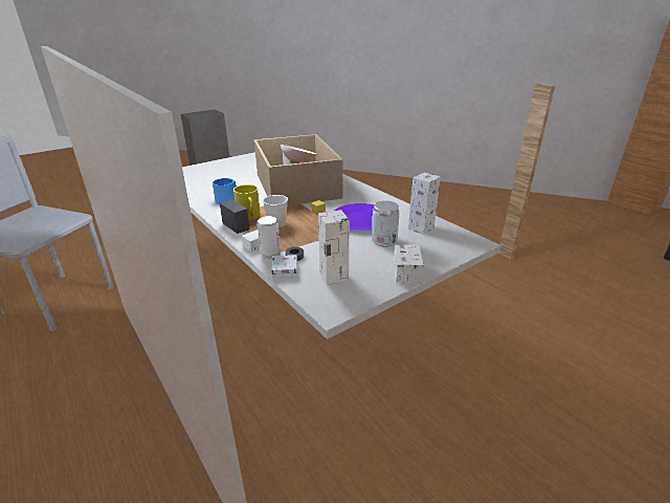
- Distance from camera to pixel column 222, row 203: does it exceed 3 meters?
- No.
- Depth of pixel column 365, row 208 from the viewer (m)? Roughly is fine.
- 1.7 meters.
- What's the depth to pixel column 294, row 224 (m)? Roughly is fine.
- 1.6 meters.
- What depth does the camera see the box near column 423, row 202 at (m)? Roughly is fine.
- 1.5 meters.
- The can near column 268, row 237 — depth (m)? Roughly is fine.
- 1.3 meters.
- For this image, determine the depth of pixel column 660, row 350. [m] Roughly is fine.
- 2.0 meters.
